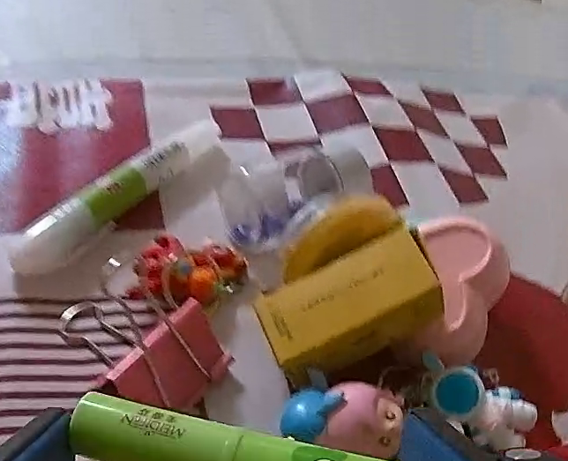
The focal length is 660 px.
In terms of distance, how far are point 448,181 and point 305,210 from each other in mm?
110

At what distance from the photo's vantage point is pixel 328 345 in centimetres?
24.6

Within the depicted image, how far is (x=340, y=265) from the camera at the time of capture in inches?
10.22

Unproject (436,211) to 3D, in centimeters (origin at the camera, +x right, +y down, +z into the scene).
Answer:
(8.3, -1.1, 35.5)

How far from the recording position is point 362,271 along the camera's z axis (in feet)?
0.84

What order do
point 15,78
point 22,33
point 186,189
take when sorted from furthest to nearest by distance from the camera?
point 22,33, point 15,78, point 186,189

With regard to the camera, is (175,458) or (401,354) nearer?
(175,458)

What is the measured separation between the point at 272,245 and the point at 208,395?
8.5 centimetres

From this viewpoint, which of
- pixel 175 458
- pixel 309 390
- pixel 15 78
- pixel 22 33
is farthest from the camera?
pixel 22 33

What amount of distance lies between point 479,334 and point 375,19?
0.34 metres

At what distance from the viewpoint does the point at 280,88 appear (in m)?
0.42

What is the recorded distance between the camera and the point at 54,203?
30.9 centimetres

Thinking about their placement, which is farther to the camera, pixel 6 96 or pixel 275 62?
pixel 275 62

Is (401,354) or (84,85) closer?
(401,354)

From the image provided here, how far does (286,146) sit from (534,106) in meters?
0.23

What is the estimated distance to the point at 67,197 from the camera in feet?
1.03

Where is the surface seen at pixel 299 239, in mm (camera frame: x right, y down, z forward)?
(6, 4, 279)

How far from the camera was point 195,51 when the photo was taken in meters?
0.44

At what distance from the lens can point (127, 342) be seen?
0.27 metres

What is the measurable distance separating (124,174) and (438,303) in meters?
0.16

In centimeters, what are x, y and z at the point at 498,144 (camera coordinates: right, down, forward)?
(14.9, -6.0, 43.9)

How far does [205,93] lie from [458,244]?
18.9 centimetres

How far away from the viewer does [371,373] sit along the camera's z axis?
27.0 cm
